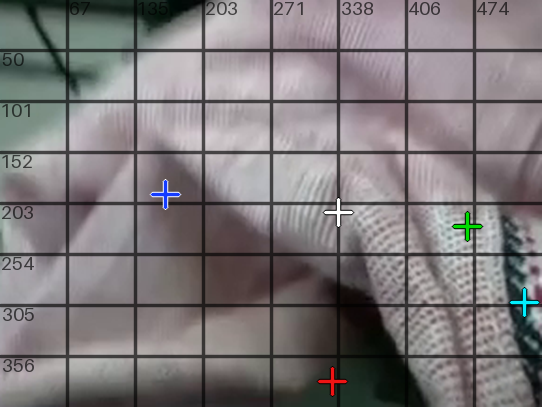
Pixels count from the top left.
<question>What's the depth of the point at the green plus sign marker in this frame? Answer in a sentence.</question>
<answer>The point at the green plus sign marker sits 7.0 centimetres from the camera.</answer>
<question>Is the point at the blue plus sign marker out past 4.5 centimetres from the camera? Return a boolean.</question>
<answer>true</answer>
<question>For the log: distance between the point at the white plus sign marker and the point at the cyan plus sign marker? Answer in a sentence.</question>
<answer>distance from the point at the white plus sign marker to the point at the cyan plus sign marker is roughly 2.6 centimetres</answer>
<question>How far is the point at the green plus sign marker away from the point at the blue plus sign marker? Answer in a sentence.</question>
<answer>In the real scene, the point at the green plus sign marker and the point at the blue plus sign marker are separated by 4.7 centimetres, point to point.</answer>
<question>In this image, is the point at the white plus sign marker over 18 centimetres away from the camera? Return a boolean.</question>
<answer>false</answer>
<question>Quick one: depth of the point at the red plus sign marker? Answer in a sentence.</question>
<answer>Measured from the camera, the point at the red plus sign marker is 6.5 centimetres away.</answer>
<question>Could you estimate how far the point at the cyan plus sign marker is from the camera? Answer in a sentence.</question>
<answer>Seen from the camera, the point at the cyan plus sign marker lies at a depth of 6.3 centimetres.</answer>
